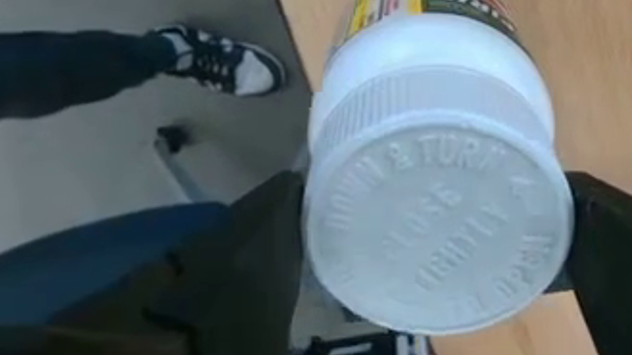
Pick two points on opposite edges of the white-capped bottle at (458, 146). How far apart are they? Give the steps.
Real size ≈ 3.9 cm
Opposite edges: (308, 146), (554, 146)
Size in the image = 554 - 308 = 246 px
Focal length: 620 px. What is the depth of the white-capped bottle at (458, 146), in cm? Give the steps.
Distance from the camera = focal length · real size / size in the image = 620 · 3.9 / 246 = 9.8 cm
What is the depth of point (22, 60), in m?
0.810
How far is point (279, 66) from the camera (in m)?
1.190
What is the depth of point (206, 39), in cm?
119.7
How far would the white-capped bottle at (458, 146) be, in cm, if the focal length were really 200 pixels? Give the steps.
Distance from the camera = focal length · real size / size in the image = 200 · 3.9 / 246 = 3.2 cm
